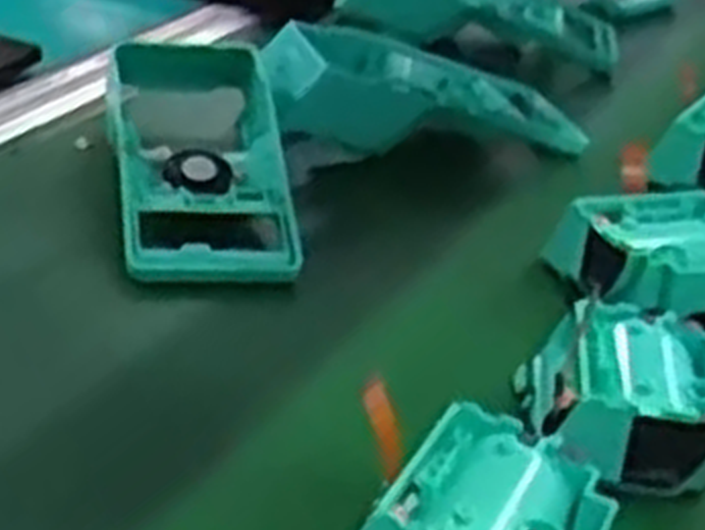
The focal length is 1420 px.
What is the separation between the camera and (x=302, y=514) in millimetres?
491

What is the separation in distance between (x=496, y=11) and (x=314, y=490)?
55.4 centimetres

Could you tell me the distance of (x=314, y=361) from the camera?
26.84 inches

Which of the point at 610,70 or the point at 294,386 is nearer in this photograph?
the point at 294,386

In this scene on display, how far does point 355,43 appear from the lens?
83.5cm

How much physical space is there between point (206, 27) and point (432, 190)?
0.863 feet

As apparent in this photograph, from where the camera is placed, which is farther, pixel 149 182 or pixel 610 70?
pixel 610 70

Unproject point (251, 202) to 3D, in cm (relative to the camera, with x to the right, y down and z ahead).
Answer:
(-4.8, -2.9, 67.4)

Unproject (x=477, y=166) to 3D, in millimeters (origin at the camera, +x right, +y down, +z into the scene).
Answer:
(71, -56, 817)

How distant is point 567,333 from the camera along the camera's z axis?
57.8cm

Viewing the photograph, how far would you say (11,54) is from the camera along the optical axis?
829 mm

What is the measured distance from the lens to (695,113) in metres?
0.790

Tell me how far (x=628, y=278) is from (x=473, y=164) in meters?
0.195

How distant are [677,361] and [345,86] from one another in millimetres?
271

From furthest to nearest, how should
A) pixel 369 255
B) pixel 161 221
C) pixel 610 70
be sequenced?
pixel 610 70, pixel 369 255, pixel 161 221

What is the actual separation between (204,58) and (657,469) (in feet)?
1.153

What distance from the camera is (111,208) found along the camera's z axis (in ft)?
2.212

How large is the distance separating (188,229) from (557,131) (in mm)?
246

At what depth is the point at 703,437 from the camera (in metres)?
0.522

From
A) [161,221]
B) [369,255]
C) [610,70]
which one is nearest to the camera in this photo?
[161,221]

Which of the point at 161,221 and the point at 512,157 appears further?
the point at 512,157

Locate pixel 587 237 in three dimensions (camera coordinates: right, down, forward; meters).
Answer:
(0.107, -0.013, 0.667)

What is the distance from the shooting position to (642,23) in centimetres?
117.9
